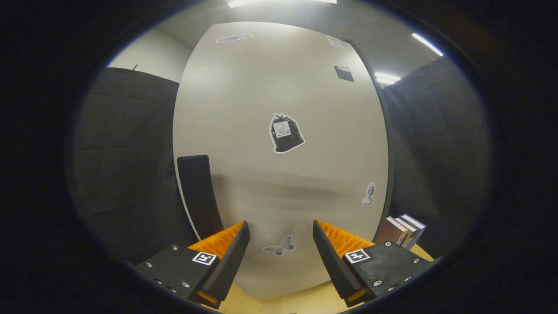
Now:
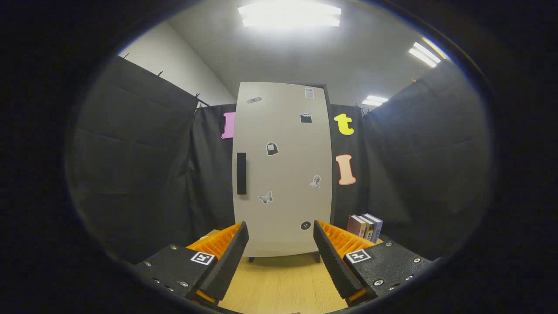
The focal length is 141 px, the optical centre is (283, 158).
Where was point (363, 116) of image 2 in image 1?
[382, 90]
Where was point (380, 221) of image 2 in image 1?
[423, 227]
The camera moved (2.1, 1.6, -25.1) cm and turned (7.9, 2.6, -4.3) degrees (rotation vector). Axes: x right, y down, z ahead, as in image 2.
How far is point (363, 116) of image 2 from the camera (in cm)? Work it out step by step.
Match in image 1: (382, 90)
Lens distortion: too large to triangulate
Depth by eye ≈ 114.6 cm
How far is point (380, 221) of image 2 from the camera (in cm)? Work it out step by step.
Match in image 1: (423, 227)
Lens distortion: too large to triangulate
Depth by eye ≈ 43.2 cm
